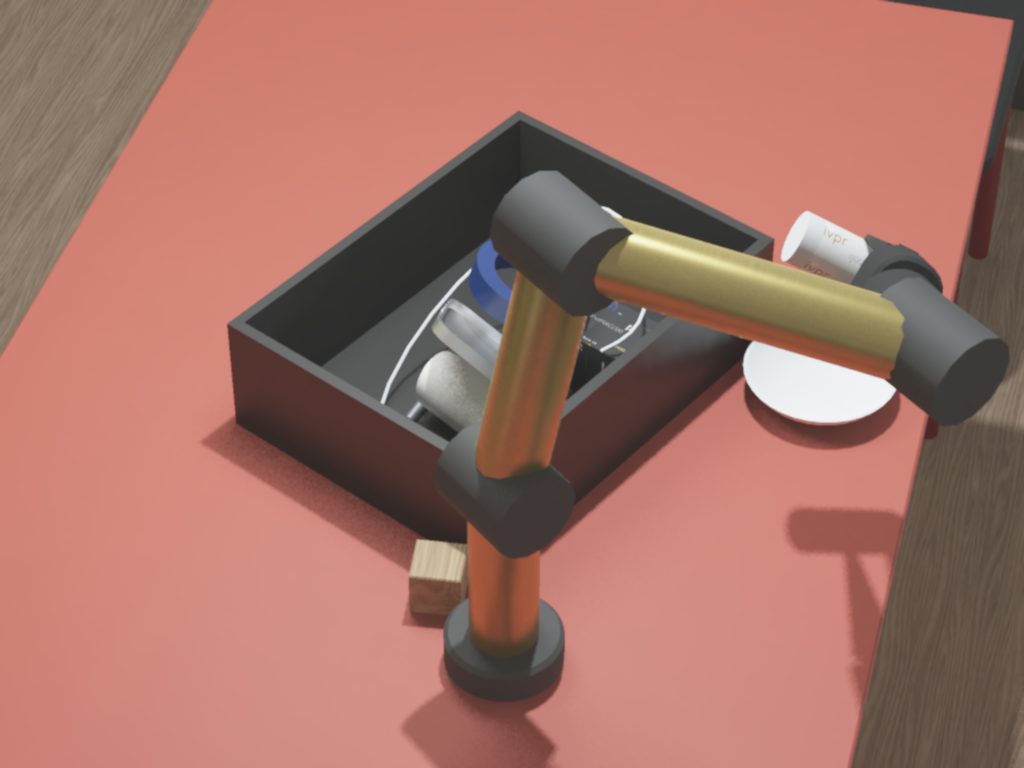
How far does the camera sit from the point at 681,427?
246.4 cm

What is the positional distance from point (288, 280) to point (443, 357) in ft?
0.504

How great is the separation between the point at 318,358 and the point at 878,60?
2.436 feet

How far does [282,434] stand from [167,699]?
0.983 feet

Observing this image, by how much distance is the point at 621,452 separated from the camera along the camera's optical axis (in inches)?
95.20

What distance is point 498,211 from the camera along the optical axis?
1.995 meters

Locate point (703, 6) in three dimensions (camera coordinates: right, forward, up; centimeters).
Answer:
(20.6, 294.6, 40.6)

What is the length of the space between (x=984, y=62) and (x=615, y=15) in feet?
1.293

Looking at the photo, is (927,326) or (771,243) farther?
(771,243)

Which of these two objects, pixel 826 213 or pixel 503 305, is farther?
pixel 826 213

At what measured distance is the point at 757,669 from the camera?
225.2 centimetres

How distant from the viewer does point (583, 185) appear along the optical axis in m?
2.592

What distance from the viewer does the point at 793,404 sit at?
2.481 m

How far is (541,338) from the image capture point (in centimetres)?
201.3

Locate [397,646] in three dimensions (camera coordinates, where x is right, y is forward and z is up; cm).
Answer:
(-9.5, 227.0, -21.8)

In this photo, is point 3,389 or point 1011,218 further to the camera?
point 1011,218

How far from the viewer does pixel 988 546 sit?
341.5 cm
